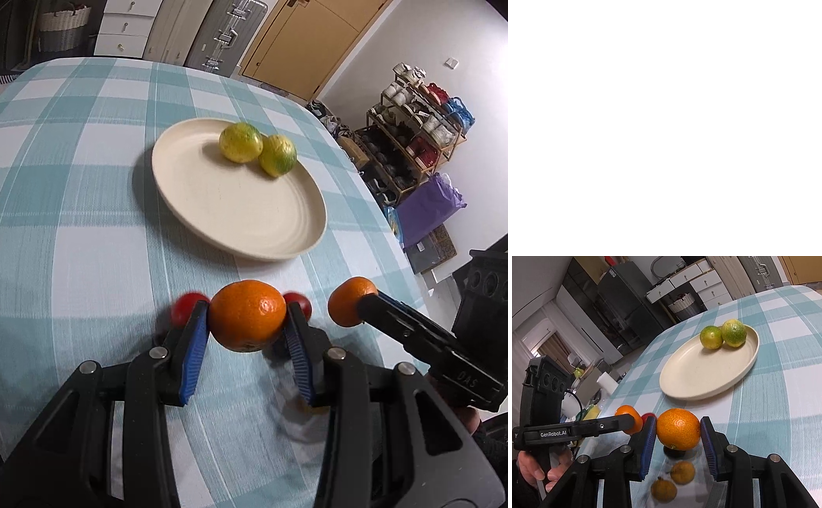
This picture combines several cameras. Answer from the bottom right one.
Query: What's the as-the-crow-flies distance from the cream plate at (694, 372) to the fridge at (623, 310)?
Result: 236.4 cm.
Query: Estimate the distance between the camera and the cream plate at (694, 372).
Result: 28.7 cm.
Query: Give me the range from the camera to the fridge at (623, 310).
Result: 217.7 cm.
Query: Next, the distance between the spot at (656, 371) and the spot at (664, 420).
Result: 31.6 cm.
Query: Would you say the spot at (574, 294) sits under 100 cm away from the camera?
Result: Nope.
